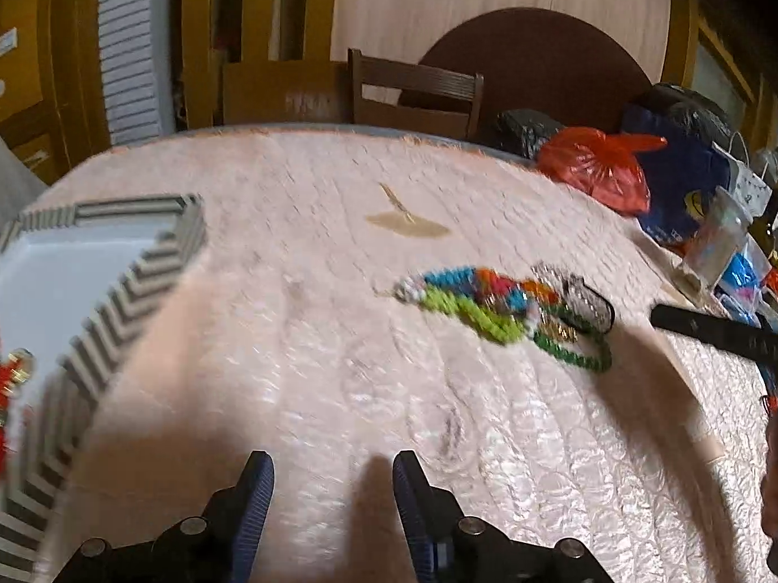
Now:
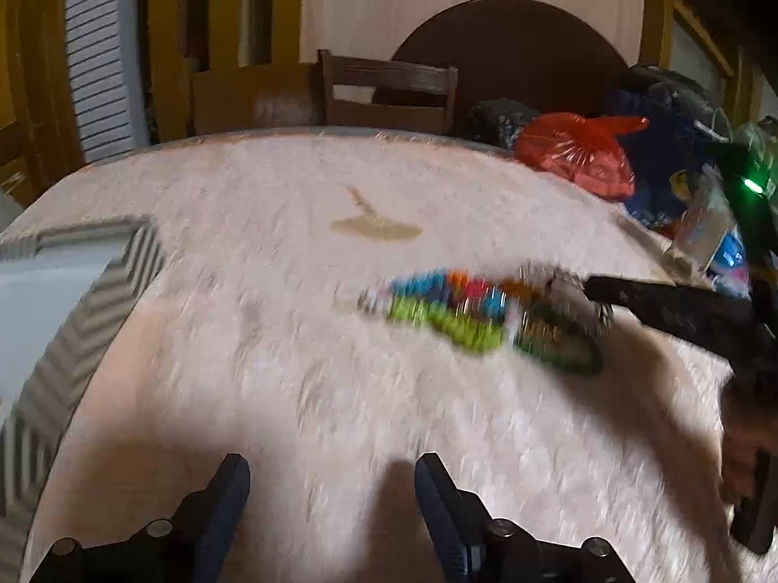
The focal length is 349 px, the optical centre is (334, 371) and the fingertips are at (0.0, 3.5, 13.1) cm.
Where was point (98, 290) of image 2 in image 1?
[148, 257]
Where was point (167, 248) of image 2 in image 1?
[209, 227]
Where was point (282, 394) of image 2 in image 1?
[327, 365]
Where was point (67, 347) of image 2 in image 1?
[118, 307]
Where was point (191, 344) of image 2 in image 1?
[238, 317]
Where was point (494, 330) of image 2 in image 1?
[516, 324]
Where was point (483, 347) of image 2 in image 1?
[506, 338]
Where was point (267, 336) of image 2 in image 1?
[311, 314]
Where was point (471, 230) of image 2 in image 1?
[495, 233]
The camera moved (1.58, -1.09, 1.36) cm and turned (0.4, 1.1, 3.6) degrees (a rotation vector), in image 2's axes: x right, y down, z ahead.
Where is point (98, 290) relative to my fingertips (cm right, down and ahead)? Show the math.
Same point in image 1: (148, 257)
Lens distortion: too large to triangulate
Depth by eye ≈ 14.1 cm
Right of the camera ≈ -11.8 cm
Down from the camera ≈ -4.0 cm
From the fingertips = (right, down, depth) − fingertips = (-11.8, -4.0, 14.1) − (0.0, 3.5, 13.1) = (-11.8, -7.5, 1.0) cm
Is that point where the fingertips would close? no
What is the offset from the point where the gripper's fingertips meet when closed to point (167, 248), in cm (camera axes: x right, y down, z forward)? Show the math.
Same point in image 1: (209, 227)
Lens distortion: too large to triangulate
Depth by eye ≈ 22.7 cm
Right of the camera ≈ -12.5 cm
Down from the camera ≈ -9.2 cm
From the fingertips = (right, down, depth) − fingertips = (-12.5, -9.2, 22.7) − (0.0, 3.5, 13.1) = (-12.5, -12.7, 9.6) cm
Is that point where the fingertips would close? no
